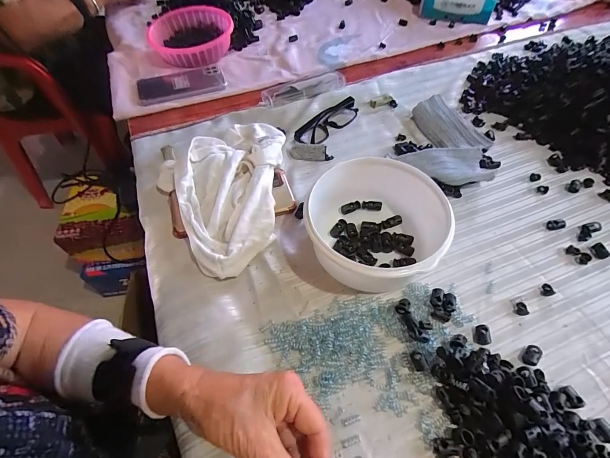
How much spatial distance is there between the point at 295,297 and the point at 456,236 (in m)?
0.227

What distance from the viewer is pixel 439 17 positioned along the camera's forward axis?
0.838 metres

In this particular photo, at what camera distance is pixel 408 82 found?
65.5 centimetres

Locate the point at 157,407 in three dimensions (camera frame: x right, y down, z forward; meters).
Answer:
(-0.119, 0.144, 0.263)

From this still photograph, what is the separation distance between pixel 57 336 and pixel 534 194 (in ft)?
1.954

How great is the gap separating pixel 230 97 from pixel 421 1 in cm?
54.5

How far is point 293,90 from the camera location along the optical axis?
2.037 feet

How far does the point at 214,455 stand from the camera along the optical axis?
0.296 metres

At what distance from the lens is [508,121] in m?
0.560

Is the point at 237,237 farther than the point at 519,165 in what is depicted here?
No

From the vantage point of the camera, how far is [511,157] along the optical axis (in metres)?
0.517

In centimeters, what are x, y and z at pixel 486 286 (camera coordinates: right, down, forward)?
(21.7, 6.8, 39.0)

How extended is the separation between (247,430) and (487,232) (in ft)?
1.230

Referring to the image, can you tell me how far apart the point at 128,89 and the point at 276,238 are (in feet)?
1.695

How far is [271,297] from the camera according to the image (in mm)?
391

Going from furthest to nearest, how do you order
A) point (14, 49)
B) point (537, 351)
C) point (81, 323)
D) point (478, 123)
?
point (14, 49)
point (478, 123)
point (537, 351)
point (81, 323)

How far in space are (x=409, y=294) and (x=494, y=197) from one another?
0.698ft

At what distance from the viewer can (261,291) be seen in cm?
39.6

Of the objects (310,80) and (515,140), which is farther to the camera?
(310,80)

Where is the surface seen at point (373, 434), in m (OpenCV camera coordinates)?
(0.064, 0.193, 0.306)

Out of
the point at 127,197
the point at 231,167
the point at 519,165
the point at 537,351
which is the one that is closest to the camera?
the point at 537,351

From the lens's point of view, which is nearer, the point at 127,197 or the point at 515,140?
the point at 515,140

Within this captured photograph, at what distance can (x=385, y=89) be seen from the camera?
64.1cm
